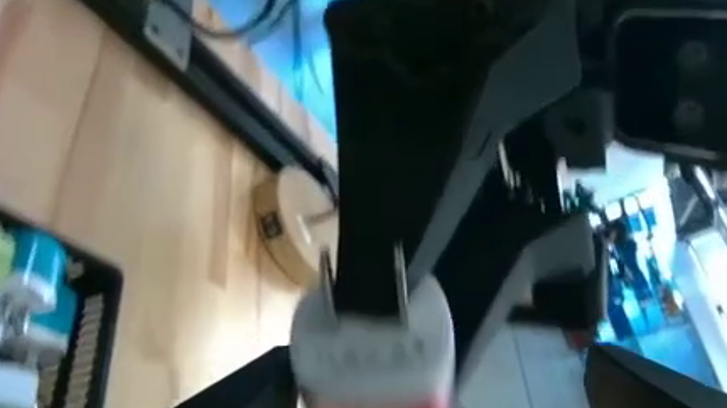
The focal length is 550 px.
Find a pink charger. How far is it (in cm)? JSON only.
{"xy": [371, 366], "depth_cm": 9.6}
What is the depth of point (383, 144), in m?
0.120
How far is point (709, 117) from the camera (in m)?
0.156
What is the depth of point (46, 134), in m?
0.395
